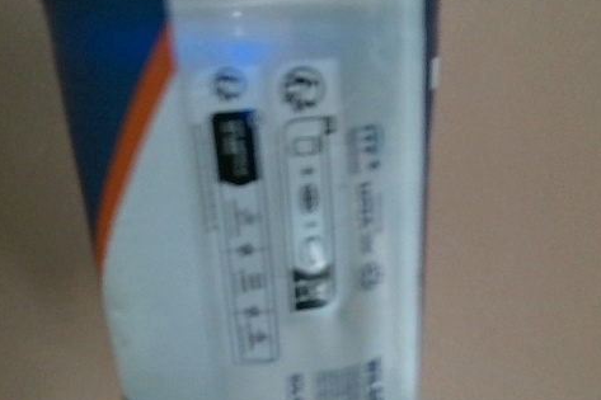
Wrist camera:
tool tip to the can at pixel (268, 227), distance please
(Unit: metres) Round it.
0.10 metres

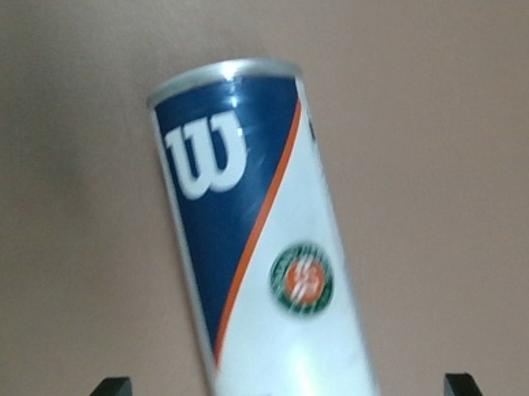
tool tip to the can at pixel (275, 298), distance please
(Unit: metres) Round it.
0.04 metres

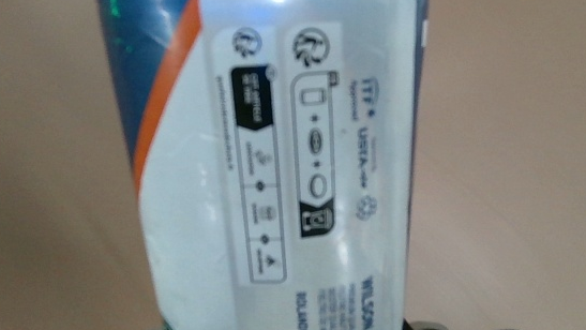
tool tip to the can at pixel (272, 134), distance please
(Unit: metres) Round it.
0.11 metres

